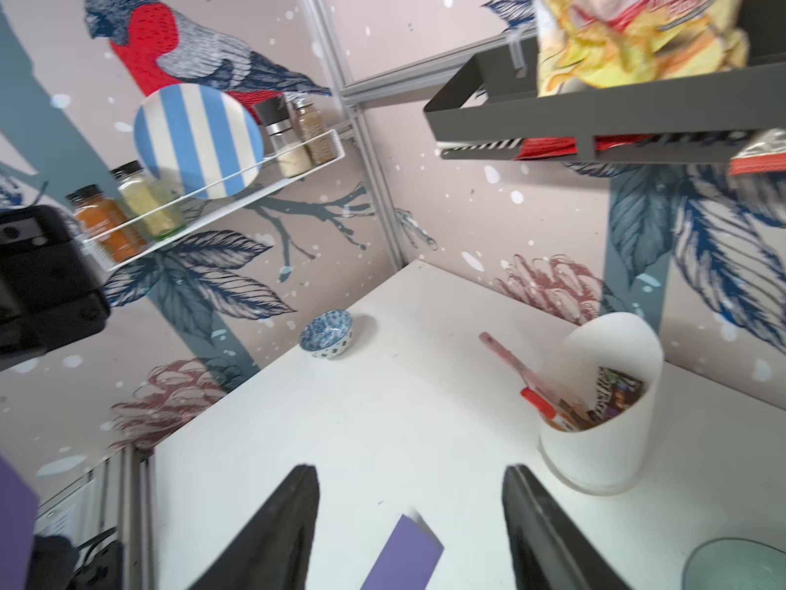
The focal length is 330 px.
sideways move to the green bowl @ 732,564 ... 0.275 m right.
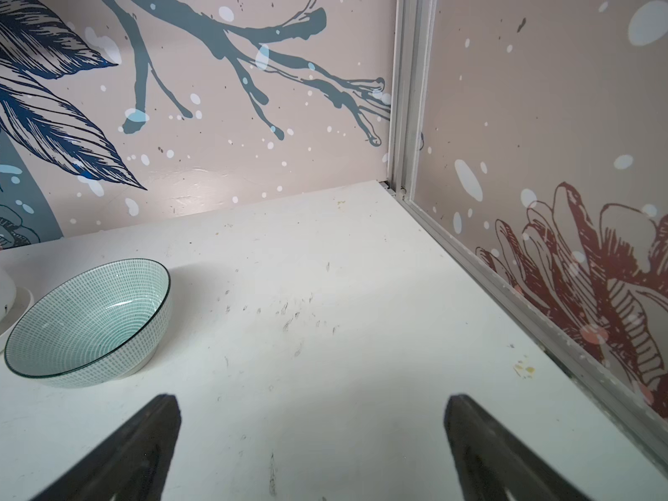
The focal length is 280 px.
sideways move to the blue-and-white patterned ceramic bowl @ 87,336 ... 0.196 m left.
